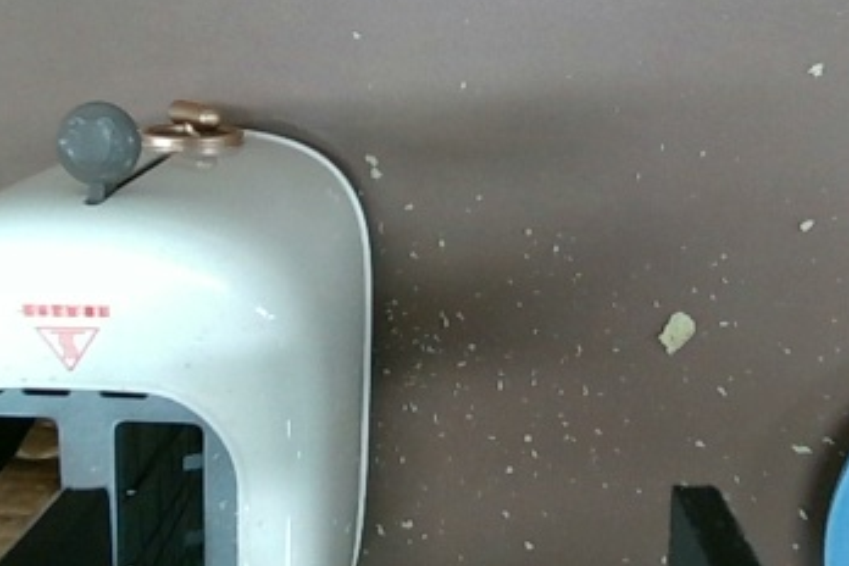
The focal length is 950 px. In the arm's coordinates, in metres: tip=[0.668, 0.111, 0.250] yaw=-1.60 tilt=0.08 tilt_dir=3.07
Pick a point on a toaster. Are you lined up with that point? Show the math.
Toaster: at (228, 359)
Where the gripper would land: (433, 190)
Gap right in the picture ≈ -0.053 m
Gap up in the picture ≈ -0.012 m
Picture right, in the arm's axes = (cos(yaw), sin(yaw)) = (cos(-1.60), sin(-1.60)) = (-0.029, -1.000)
Picture up, in the arm's axes = (-sin(yaw), cos(yaw)) = (1.000, -0.029)
Move = gap right × picture right + gap up × picture up = -0.053 × (-0.029, -1.000) + (-0.012) × (1.000, -0.029) = (-0.010, 0.053) m
Target = tip + move = (0.668, 0.111) + (-0.010, 0.053) = (0.658, 0.164) m
Distance to move = √((-0.010)² + 0.053²) = 0.054 m
Lined up (within 0.02 m)? 0.054 ≥ 0.02, so no
